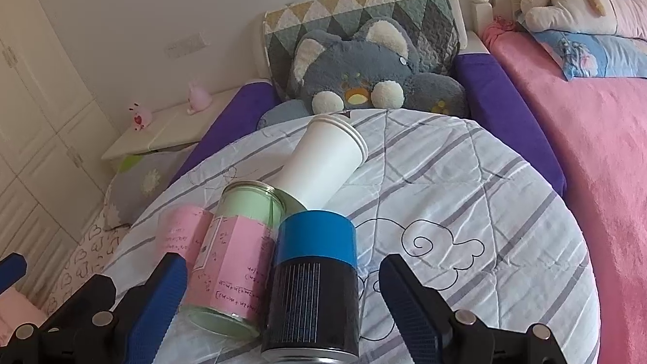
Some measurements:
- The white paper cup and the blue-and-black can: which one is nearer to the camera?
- The blue-and-black can
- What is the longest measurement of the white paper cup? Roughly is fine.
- 100 mm
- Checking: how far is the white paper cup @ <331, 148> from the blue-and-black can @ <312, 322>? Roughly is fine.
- 174 mm
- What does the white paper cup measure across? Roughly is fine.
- 61 mm
